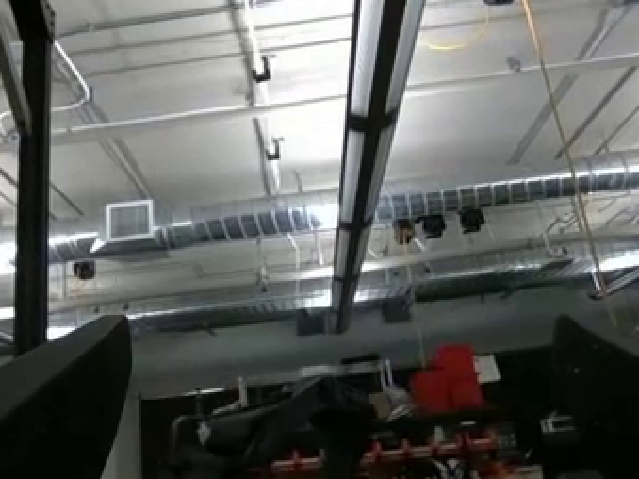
quick check: the spot at <38, 447> or the ceiling located at <213, 132> closer to cam? Answer: The spot at <38, 447>
Estimate the extra distance from the camera to the spot at <140, 249> compared with the spot at <23, 406>. Answer: 3.73 m
does the spot at <419, 440> exceed 3.3 m in distance from the camera Answer: No
What is the direct line distance between the spot at <38, 447> and the ceiling located at <213, 132>? Answer: 3.34 m
What's the straight distance from the spot at <436, 266> over to the spot at <621, 114>? Answer: 1.77 m
Looking at this photo, what's the depth of the spot at <460, 478>? Answer: 2.42 m
